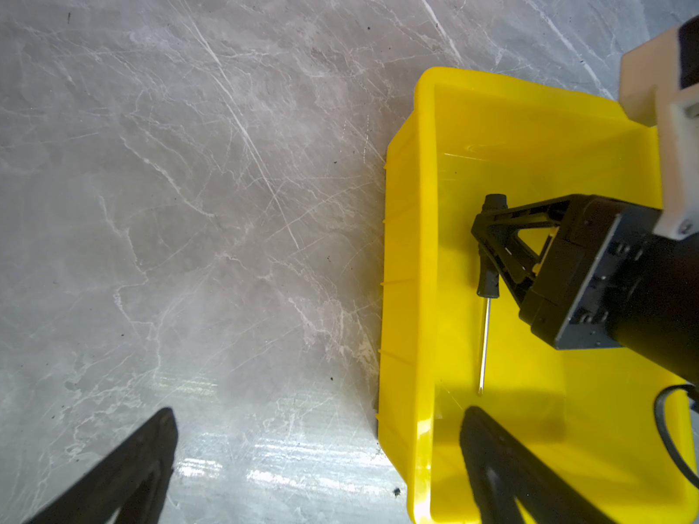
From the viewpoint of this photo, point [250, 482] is 19.6 centimetres away.
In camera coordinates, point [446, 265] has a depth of 24.9 centimetres.
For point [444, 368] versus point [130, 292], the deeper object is point [444, 368].
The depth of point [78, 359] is 17.5 centimetres.
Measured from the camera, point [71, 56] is 19.2 centimetres away.
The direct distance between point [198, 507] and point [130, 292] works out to 14.0 centimetres.
